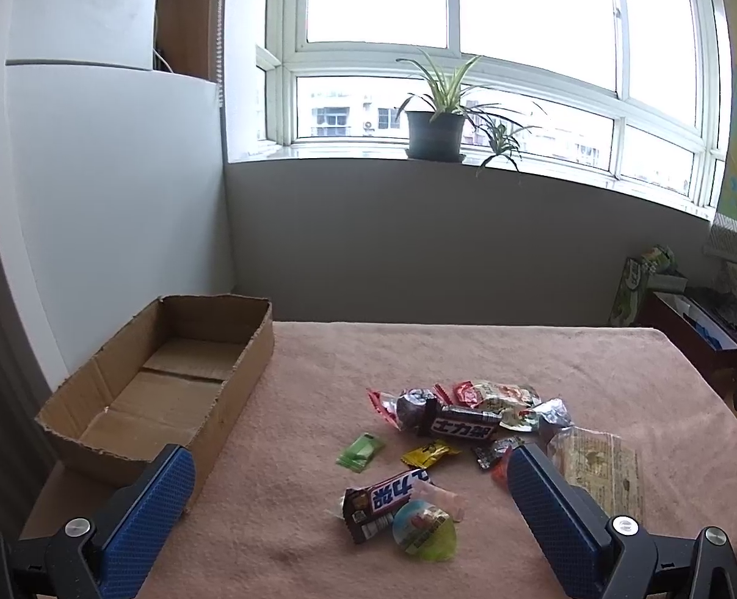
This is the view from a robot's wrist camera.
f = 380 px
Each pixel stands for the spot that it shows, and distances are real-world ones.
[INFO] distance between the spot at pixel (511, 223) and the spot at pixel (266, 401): 759 mm
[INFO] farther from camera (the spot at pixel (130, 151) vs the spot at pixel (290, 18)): The spot at pixel (290, 18)
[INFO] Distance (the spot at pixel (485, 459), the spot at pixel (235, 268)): 791 mm
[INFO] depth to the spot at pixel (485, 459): 298 mm
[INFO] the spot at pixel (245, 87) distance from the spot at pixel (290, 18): 680 mm
